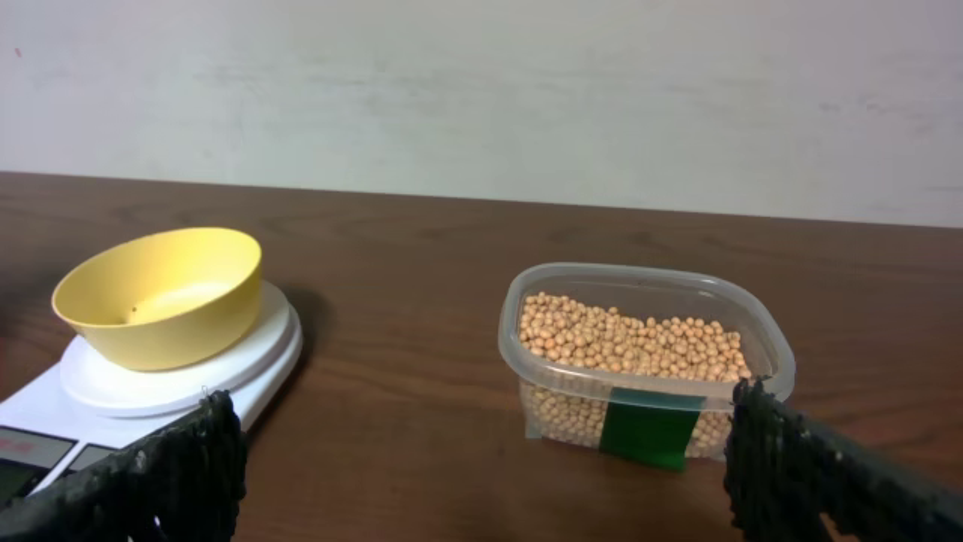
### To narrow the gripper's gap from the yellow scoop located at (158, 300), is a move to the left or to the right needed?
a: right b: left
b

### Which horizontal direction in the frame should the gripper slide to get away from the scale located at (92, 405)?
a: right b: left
a

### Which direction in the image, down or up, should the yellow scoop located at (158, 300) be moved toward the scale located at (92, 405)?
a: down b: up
a

